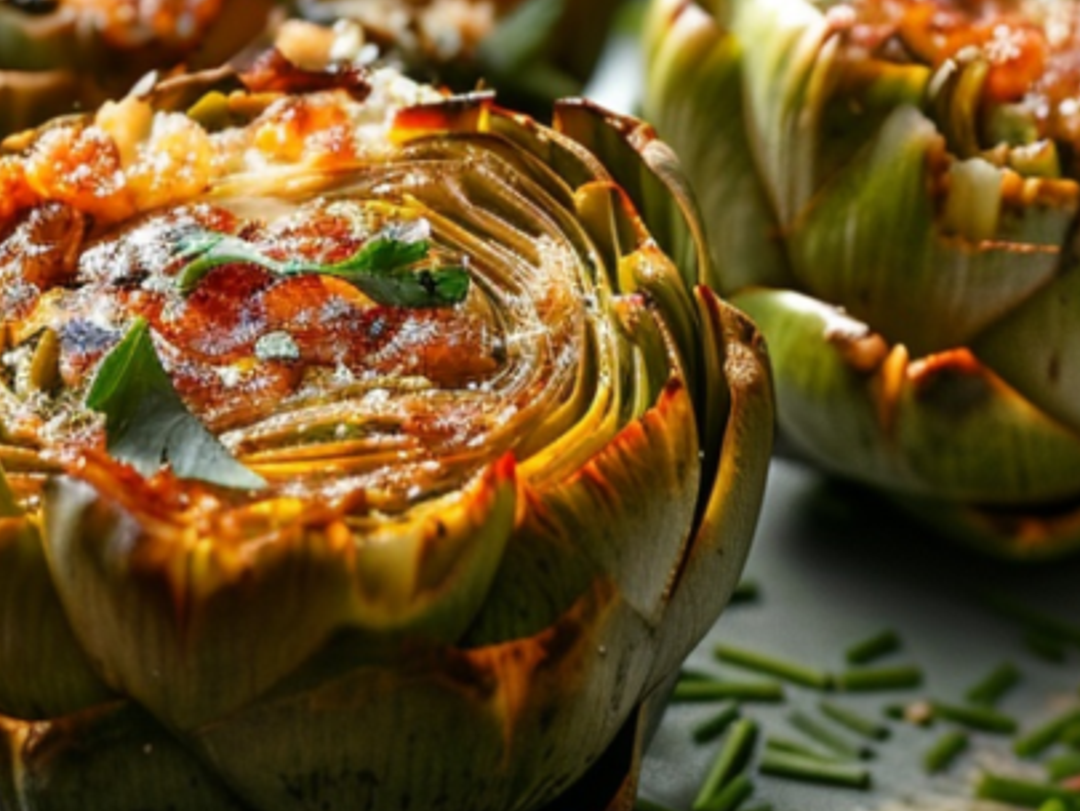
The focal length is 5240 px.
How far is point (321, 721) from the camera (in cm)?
45.7
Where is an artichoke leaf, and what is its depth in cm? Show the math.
Location: (260, 588)
Edge pixels: (68, 609), (500, 558)
Size in pixels = sqrt((500 - 68)^2 + (609 - 558)^2) = 435 px
Actual size: about 3.7 cm
Depth = focal length * actual size / size in pixels = 5240 * 3.7 / 435 = 44.6 cm
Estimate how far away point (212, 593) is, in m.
0.449
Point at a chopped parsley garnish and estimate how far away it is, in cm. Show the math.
Location: (361, 268)
Edge pixels: (182, 252), (470, 278)
Size in pixels = sqrt((470 - 182)^2 + (278 - 252)^2) = 289 px
Actual size: about 2.7 cm
Depth = focal length * actual size / size in pixels = 5240 * 2.7 / 289 = 49.0 cm
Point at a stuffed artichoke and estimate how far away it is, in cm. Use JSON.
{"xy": [262, 478], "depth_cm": 46.3}
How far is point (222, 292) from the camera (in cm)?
48.1
